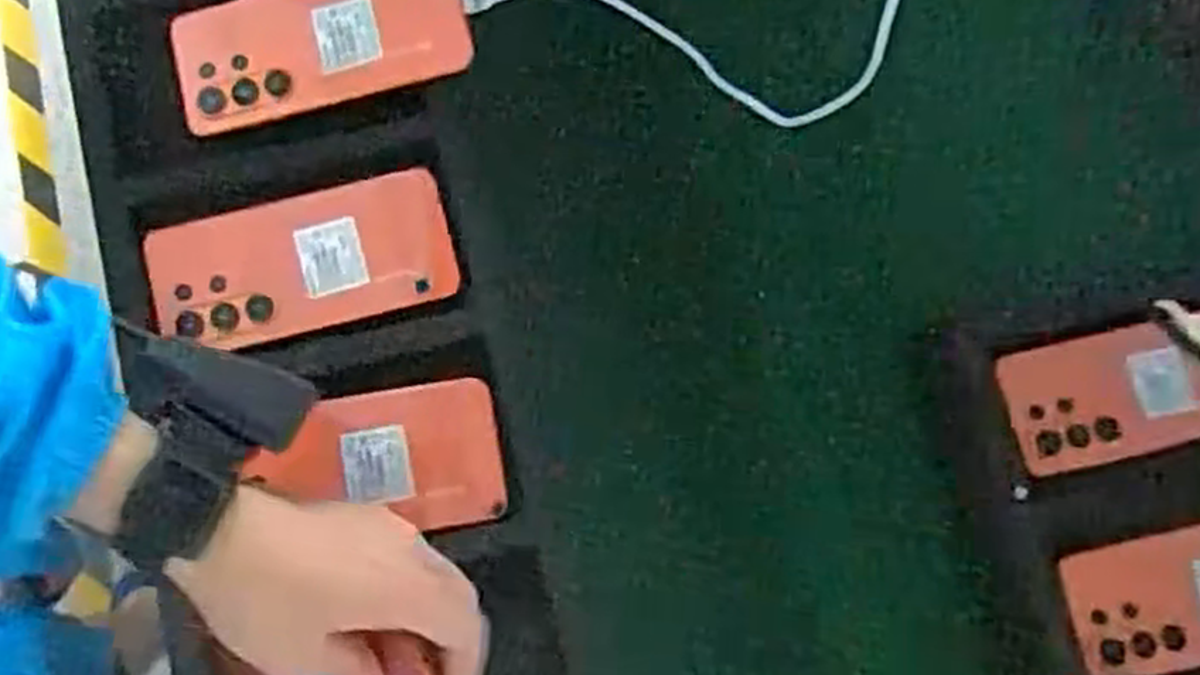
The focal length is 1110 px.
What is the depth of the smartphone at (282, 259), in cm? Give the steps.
Edges: (150, 301), (450, 227)
Actual size parallel to the image plane ≈ 17.7 cm
Apparent size = √((450 − 150)² + (301 − 227)²) = 309 px
Depth = focal length × actual size ÷ apparent size = 1110 × 17.7 ÷ 309 = 63.6 cm
